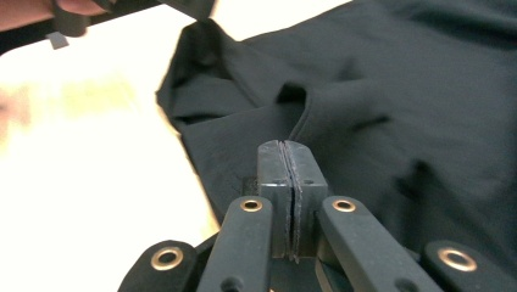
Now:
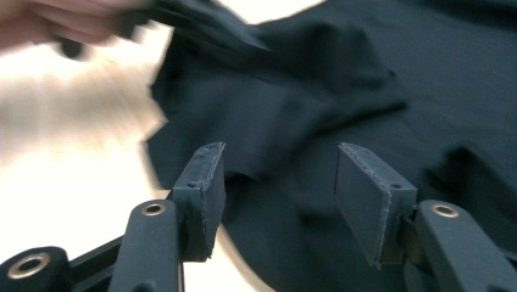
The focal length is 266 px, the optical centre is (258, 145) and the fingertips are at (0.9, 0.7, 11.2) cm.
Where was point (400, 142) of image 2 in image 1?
[380, 151]
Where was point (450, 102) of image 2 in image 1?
[428, 115]
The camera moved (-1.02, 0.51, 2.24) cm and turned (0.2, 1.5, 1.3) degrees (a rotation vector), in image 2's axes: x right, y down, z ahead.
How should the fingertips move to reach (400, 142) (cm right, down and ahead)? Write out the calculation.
In image 1: (380, 151)
Lens distortion: small
Corrected for the turn = (380, 151) rotated by (-0.2, -1.5, -1.3) degrees = (372, 149)
Disparity in x = 372 - 400 = -28 px
Pixels from centre = 372 - 258 = 114 px
Depth = (focal length · move right - pixels from centre · move ahead) / disparity = (266 · (-1.02) - 114 · 2.24) / (-28) = (-271.32 - 255.36) / (-28) = -526.68 / (-28) = 18.8 cm
Right of the camera = (x - centre x) · depth / focal length = (400 - 258) · 18.8 / 266 = 10.0 cm
Down from the camera = (y - centre y) · depth / focal length = (142 - 145) · 18.8 / 266 = -0.2 cm
From the fingertips = (right, down, depth) - fingertips = (10.0, -0.2, 18.8) - (0.9, 0.7, 11.2) = (9.1, -0.9, 7.6) cm
Between the fingers? no
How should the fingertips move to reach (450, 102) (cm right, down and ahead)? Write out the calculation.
In image 1: (428, 115)
Lens distortion: small
Corrected for the turn = (428, 115) rotated by (-0.2, -1.5, -1.3) degrees = (418, 113)
Disparity in x = 418 - 450 = -32 px
Pixels from centre = 418 - 258 = 160 px
Depth = (focal length · move right - pixels from centre · move ahead) / disparity = (266 · (-1.02) - 160 · 2.24) / (-32) = (-271.32 - 358.4) / (-32) = -629.72 / (-32) = 19.7 cm
Right of the camera ≈ 14.4 cm
Down from the camera ≈ -3.2 cm
From the fingertips = (right, down, depth) - fingertips = (14.4, -3.2, 19.7) - (0.9, 0.7, 11.2) = (13.5, -3.9, 8.5) cm
Between the fingers? no
